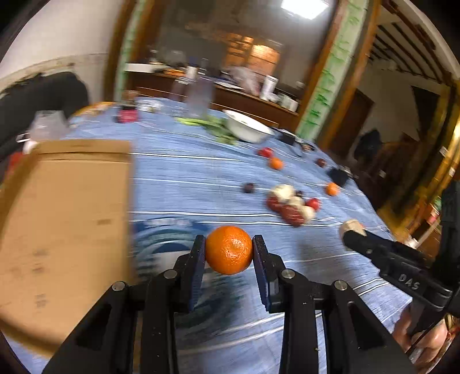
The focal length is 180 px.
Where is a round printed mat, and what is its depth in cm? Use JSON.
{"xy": [170, 239], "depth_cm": 19.0}
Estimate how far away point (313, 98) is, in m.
0.996
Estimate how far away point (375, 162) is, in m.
2.355
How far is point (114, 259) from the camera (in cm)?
14.3
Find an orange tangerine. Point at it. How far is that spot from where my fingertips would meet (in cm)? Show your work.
Where the fingertips would meet: at (228, 239), depth ~ 13.1 cm
Orange tangerine: at (229, 249), depth ~ 10.3 cm
Ahead = object depth - fingertip depth = 10.3 - 13.1 = -2.8 cm
Right of the fingertips ~ 0.0 cm
Down from the fingertips ~ -0.1 cm
Straight-line distance = sqrt(ahead**2 + right**2 + down**2) = sqrt((-2.8)**2 + 0.0**2 + (-0.1)**2) = 2.8 cm
